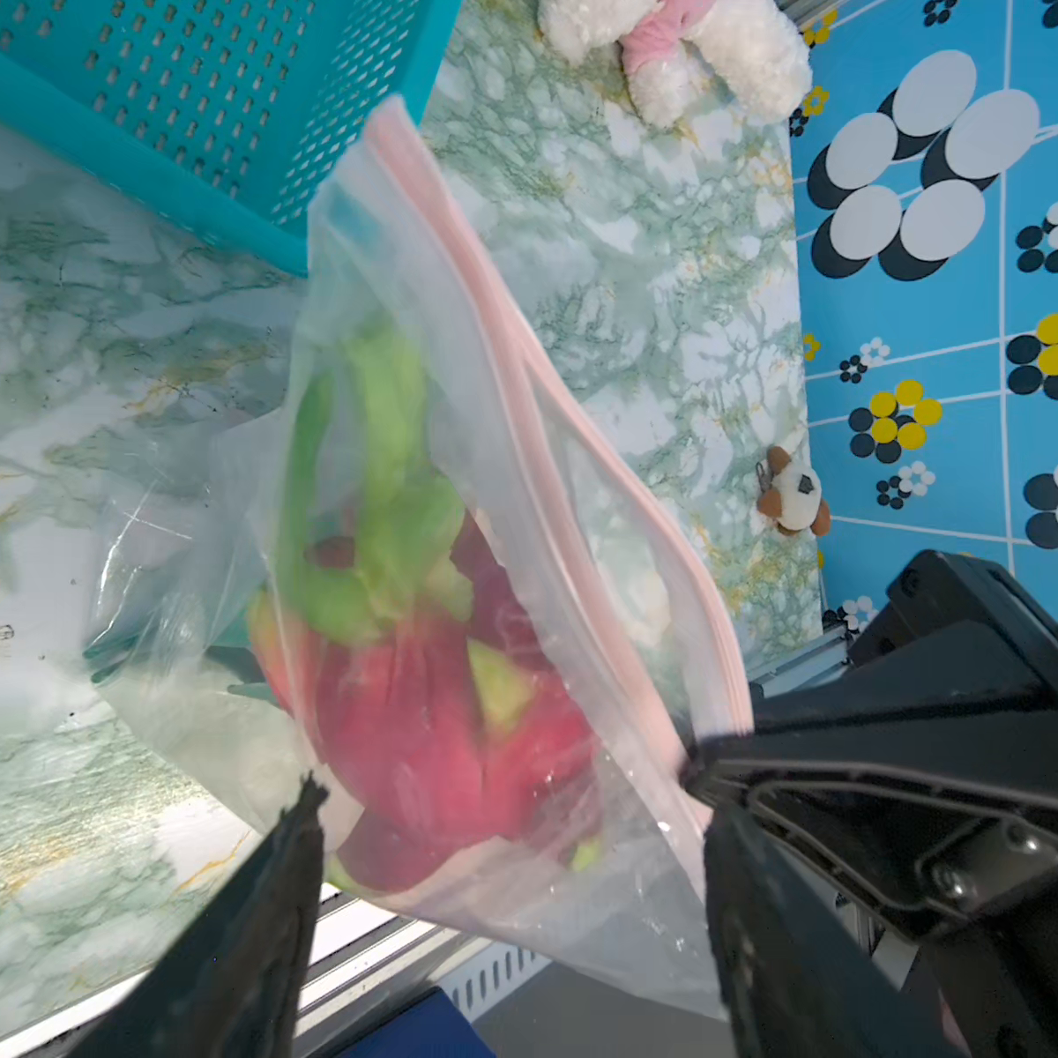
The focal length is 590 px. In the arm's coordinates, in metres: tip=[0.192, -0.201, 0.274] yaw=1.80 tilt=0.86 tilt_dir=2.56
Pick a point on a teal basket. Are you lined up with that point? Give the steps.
Teal basket: pixel (209, 104)
Going straight down, the gripper lands at: (170, 641)
Gap right in the image ≈ 0.006 m
Gap up in the image ≈ 0.262 m
Image right, in the arm's axes = (cos(yaw), sin(yaw)) = (cos(1.80), sin(1.80)) = (-0.227, 0.974)
Image up, in the arm's axes = (-sin(yaw), cos(yaw)) = (-0.974, -0.227)
Move = gap right · image right + gap up · image up = 0.006 · (-0.227, 0.974) + 0.262 · (-0.974, -0.227) = (-0.257, -0.054) m
New position = tip + move = (0.192, -0.201) + (-0.257, -0.054) = (-0.065, -0.255) m
Length of the move = √((-0.257)² + (-0.054)²) = 0.263 m
Lined up (within 0.02 m)? 0.263 ≥ 0.02, so no
